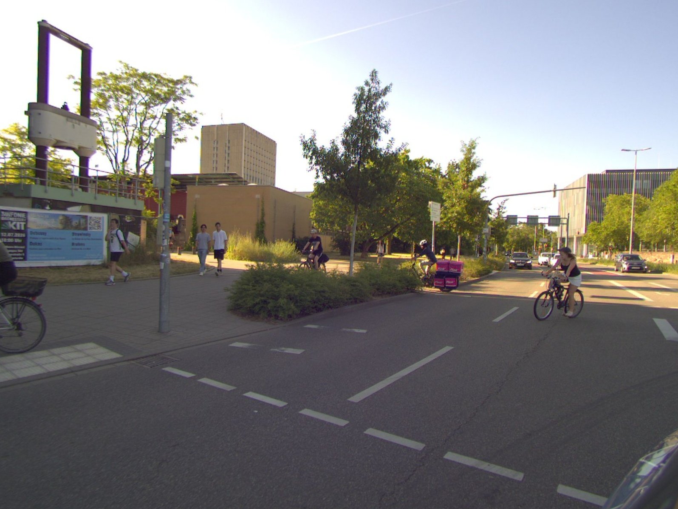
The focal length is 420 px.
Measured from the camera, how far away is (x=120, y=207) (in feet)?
53.7

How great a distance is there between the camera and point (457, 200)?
70.9ft

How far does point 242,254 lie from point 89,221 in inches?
452

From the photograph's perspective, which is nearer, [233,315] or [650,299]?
[233,315]

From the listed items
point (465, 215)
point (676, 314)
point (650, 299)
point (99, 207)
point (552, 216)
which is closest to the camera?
point (676, 314)

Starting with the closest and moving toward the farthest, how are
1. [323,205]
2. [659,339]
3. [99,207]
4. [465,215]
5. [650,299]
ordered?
[659,339]
[650,299]
[99,207]
[465,215]
[323,205]

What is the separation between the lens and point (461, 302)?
1212 cm

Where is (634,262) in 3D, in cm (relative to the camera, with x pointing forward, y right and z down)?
(3423, 2293, 56)

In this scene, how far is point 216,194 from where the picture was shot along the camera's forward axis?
3693 cm

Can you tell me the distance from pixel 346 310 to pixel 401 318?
1451mm

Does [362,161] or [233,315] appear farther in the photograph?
[362,161]

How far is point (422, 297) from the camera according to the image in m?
13.1

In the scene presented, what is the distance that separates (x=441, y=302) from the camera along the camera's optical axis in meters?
11.8

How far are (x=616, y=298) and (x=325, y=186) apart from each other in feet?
33.0

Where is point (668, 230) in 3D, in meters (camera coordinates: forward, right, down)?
(82.33, 61.29, -4.33)

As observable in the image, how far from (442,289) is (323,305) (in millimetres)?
7520

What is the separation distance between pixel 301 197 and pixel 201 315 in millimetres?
35726

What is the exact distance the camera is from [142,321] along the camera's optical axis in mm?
7347

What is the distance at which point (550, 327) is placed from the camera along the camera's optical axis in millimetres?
8509

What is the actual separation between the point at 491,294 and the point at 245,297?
9106 mm

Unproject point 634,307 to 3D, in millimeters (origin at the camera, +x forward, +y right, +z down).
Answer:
(11938, 7974, 1369)

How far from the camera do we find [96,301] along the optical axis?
8.72 meters

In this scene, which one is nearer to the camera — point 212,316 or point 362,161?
point 212,316
